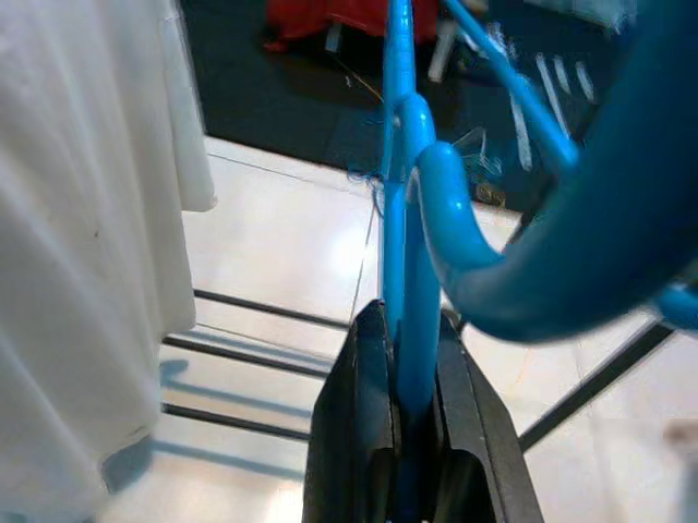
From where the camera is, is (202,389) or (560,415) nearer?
(560,415)

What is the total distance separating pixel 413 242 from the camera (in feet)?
0.228

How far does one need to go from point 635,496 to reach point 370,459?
972mm

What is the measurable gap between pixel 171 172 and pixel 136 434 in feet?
1.068

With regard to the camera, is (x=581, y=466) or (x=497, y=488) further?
(x=581, y=466)

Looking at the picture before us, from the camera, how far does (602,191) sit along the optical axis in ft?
0.170

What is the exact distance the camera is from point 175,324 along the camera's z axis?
634 mm

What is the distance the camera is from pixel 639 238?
50 millimetres

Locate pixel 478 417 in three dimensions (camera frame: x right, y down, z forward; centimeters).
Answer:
(2.1, 2.6, 7.0)

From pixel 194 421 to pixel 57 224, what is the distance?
512 mm

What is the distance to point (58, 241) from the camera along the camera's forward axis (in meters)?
0.331

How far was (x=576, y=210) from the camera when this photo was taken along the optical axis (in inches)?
2.10

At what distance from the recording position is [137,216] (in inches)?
18.36

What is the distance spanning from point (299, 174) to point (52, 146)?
0.864m

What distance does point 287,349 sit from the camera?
0.849m

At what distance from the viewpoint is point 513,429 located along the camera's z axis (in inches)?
2.78

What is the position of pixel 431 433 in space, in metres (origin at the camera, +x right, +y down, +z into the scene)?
(0.013, 0.028, 0.070)

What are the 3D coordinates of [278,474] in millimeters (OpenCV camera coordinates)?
(-113, 351, 704)

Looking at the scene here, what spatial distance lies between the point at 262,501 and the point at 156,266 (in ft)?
1.324

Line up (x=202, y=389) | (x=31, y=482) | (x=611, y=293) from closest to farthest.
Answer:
(x=611, y=293), (x=31, y=482), (x=202, y=389)

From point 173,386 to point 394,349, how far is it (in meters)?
0.792

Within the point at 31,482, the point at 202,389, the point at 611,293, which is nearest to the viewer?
the point at 611,293

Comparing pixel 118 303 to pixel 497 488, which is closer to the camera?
pixel 497 488
